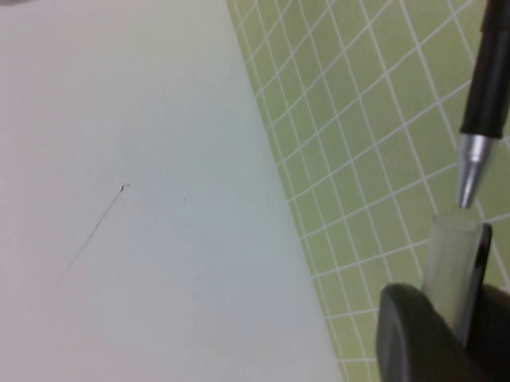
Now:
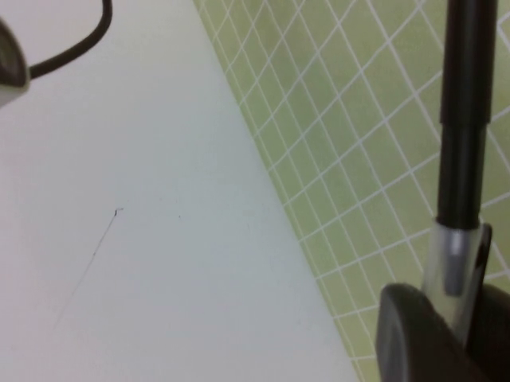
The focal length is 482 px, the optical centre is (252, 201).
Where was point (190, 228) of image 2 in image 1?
[194, 212]
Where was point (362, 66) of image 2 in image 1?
[387, 68]
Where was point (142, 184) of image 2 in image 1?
[151, 163]
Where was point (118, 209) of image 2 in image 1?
[124, 185]
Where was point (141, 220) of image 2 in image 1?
[146, 198]
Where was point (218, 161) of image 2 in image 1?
[229, 150]
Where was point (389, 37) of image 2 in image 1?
[419, 42]
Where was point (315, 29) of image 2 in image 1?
[344, 28]
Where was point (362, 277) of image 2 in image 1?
[361, 280]
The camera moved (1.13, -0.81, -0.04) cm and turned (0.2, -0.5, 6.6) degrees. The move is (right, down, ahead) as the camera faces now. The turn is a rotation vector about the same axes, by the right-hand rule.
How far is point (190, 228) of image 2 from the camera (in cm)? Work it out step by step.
In image 1: (194, 212)
Lens distortion: small
Corrected for the turn = (194, 212) rotated by (-0.2, 0.5, -6.6) degrees = (200, 220)
Parallax in x = 200 - 190 = 10 px
Pixels from centre = 200 - 252 = -52 px
Depth = (focal length × move right - pixels from centre × move ahead) / parallax = (482 × 1.13 - (-52) × (-0.04)) / 10 = (544.66 - 2.08) / 10 = 542.58 / 10 = 54.3 cm
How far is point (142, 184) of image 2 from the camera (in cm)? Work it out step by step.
In image 1: (151, 163)
Lens distortion: small
Corrected for the turn = (151, 163) rotated by (-0.2, 0.5, -6.6) degrees = (152, 176)
Parallax in x = 152 - 142 = 10 px
Pixels from centre = 152 - 252 = -100 px
Depth = (focal length × move right - pixels from centre × move ahead) / parallax = (482 × 1.13 - (-100) × (-0.04)) / 10 = (544.66 - 4) / 10 = 540.66 / 10 = 54.1 cm
